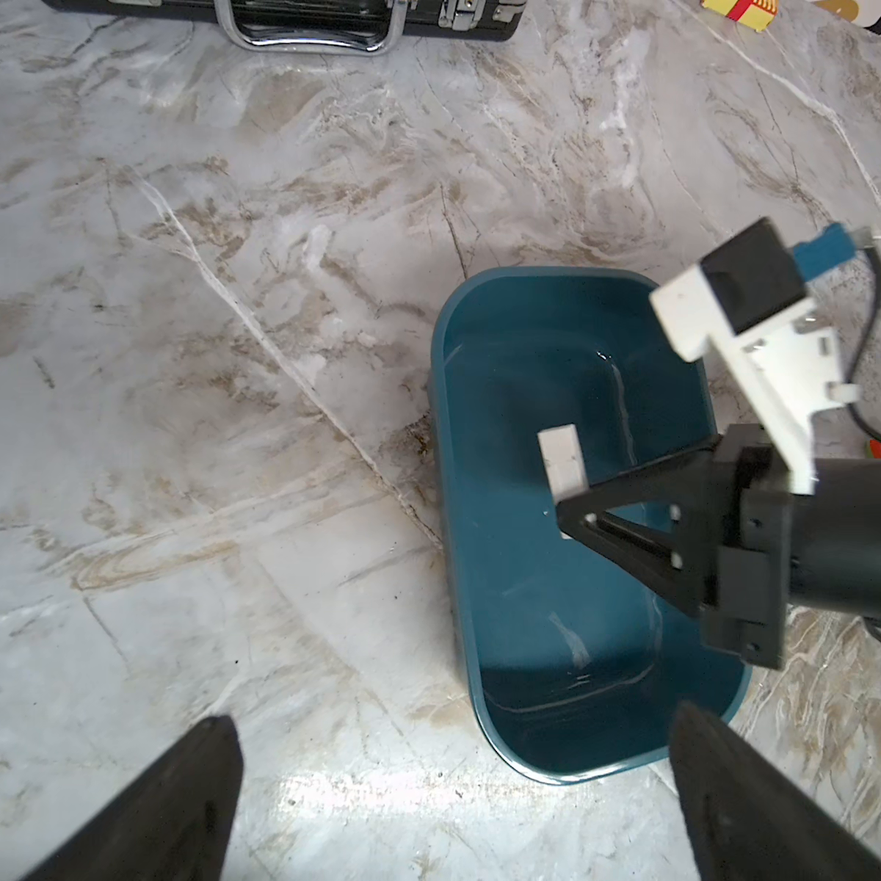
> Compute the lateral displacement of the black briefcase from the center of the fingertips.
About 0.096 metres to the left, I think.
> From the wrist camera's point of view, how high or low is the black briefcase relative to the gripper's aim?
0.169 metres up in the wrist view.
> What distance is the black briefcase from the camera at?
Maybe 0.311 metres.
